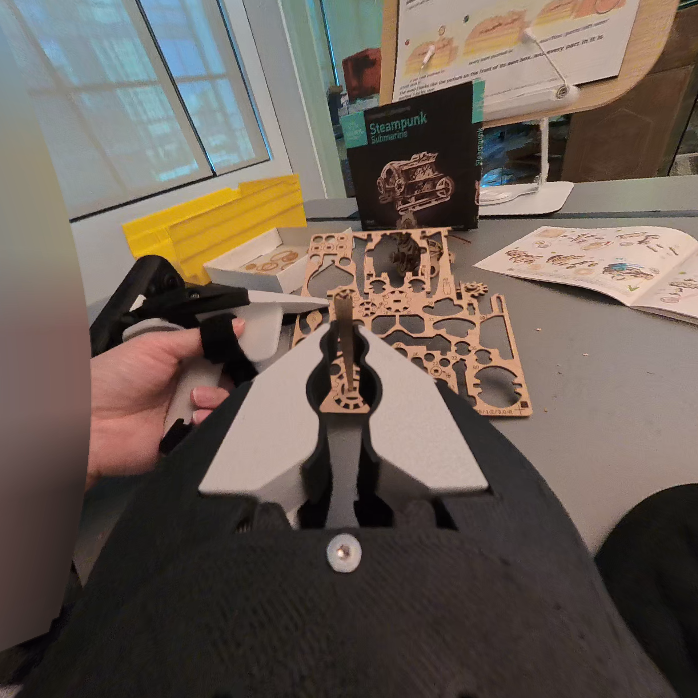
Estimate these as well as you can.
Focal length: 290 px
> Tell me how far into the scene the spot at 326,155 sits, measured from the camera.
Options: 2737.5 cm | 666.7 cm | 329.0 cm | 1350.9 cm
329.0 cm
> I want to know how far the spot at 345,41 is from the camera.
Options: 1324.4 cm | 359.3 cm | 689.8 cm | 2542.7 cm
359.3 cm
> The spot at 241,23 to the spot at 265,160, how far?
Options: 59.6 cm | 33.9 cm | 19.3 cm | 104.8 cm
104.8 cm
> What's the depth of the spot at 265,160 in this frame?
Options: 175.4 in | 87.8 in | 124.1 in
124.1 in
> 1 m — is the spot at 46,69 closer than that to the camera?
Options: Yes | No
No
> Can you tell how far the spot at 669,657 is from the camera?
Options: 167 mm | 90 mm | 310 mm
90 mm
